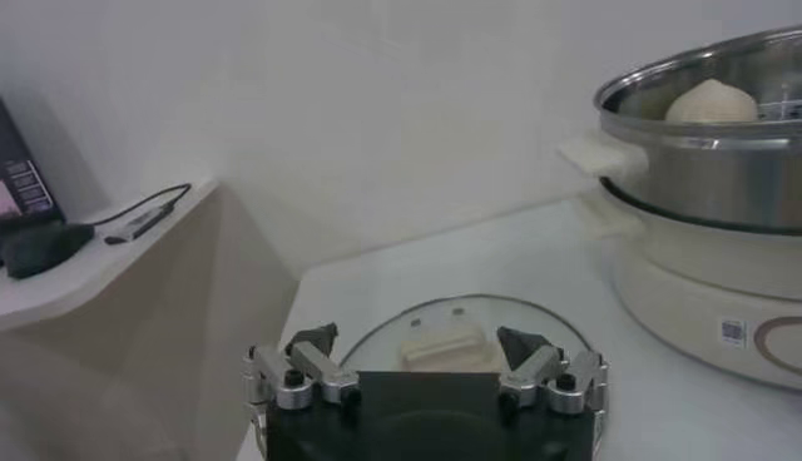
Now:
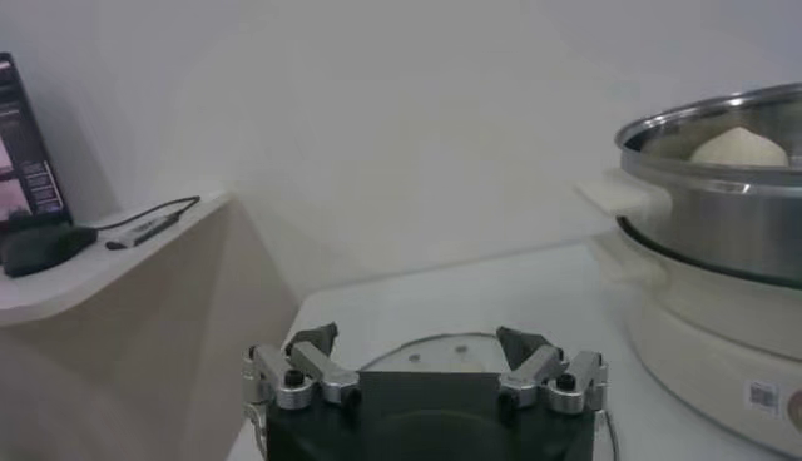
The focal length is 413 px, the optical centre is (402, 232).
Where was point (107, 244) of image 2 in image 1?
[105, 240]
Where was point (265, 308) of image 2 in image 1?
[265, 288]
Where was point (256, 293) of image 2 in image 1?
[255, 274]
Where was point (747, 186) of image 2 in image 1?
[716, 141]
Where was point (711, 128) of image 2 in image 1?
[684, 81]
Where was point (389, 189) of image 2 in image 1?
[377, 162]
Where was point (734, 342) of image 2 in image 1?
[709, 285]
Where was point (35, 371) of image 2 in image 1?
[46, 366]
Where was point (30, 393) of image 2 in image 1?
[44, 388]
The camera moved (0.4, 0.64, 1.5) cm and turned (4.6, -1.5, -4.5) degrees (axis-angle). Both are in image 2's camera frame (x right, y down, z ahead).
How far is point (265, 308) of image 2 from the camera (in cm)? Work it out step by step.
In image 1: (265, 288)
Lens distortion: small
Corrected for the turn = (265, 288) rotated by (-4.6, 1.5, 4.5) degrees = (270, 311)
Shift in x = 270 - 265 = 5 px, too small to triangulate
Depth ≈ 73.3 cm
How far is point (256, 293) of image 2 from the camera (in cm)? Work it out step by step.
In image 1: (255, 274)
Lens distortion: small
Corrected for the turn = (255, 274) rotated by (-4.6, 1.5, 4.5) degrees = (261, 296)
Shift in x = 261 - 256 = 5 px, too small to triangulate
Depth ≈ 72.2 cm
